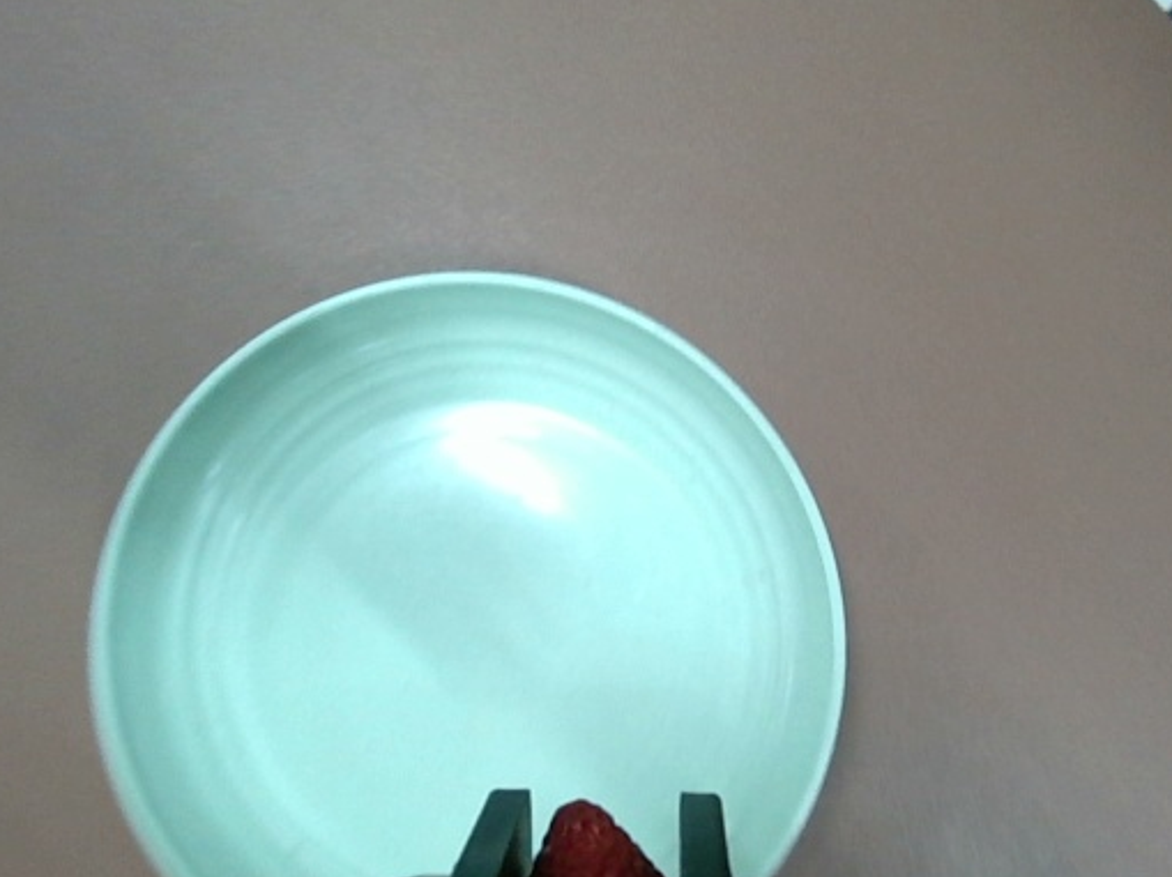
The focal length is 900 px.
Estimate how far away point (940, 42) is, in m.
0.260
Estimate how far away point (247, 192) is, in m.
0.260
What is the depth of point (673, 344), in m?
0.235
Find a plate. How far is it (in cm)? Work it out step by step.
Position in the image: (463, 542)
Opposite edges: (90, 640), (830, 547)
Size in pixels = √((830 − 90)² + (640 − 547)²) = 746 px
Real size ≈ 19.7 cm
Distance = focal length × real size ÷ size in pixels = 900 × 19.7 ÷ 746 = 23.8 cm
